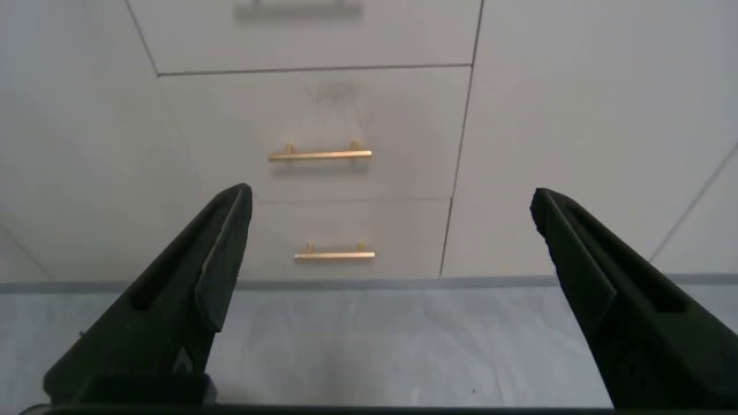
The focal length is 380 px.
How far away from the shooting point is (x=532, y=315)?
81.3 cm

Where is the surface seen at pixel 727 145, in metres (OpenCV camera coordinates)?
(0.576, -0.098, 0.599)

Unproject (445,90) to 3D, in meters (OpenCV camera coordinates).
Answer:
(0.107, -0.160, 0.517)

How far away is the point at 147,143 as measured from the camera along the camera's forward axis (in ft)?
1.829

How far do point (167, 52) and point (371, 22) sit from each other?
0.255 meters

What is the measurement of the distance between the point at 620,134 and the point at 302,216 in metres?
0.534

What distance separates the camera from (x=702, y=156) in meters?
0.614

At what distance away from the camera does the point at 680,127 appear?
0.572m

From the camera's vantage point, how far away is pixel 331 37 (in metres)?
0.462

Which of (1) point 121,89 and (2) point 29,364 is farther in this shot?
(2) point 29,364

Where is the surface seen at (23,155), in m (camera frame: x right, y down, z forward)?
(-0.533, -0.081, 0.580)

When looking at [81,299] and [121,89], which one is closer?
[121,89]

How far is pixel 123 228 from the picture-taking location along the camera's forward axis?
27.69 inches

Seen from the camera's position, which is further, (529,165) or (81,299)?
(81,299)

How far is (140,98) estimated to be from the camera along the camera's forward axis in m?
0.505

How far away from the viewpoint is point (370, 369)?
744 millimetres

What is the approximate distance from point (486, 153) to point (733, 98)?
0.350m

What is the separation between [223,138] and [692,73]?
66.2 centimetres

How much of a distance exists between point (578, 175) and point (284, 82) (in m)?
0.501

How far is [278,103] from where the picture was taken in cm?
52.0

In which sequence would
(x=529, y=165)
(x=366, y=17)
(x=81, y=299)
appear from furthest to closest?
(x=81, y=299) > (x=529, y=165) > (x=366, y=17)

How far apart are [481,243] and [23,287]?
1.102 m

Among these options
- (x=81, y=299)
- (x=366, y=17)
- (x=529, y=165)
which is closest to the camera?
(x=366, y=17)
